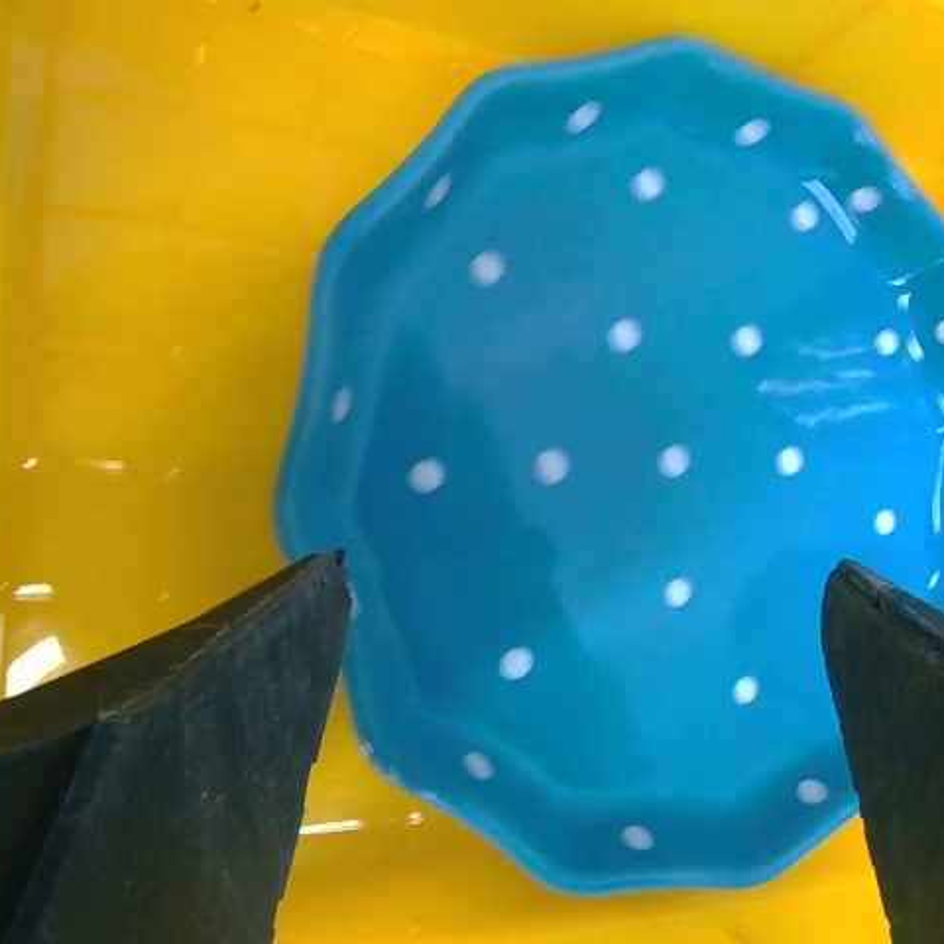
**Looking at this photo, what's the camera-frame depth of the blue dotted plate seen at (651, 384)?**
20.2 cm

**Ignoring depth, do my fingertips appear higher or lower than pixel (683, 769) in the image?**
higher

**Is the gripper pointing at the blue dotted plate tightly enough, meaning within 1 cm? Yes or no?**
no

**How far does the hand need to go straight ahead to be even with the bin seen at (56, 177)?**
7.1 cm

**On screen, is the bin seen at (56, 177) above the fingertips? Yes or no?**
yes

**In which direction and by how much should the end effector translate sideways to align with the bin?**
10.4 cm to the left

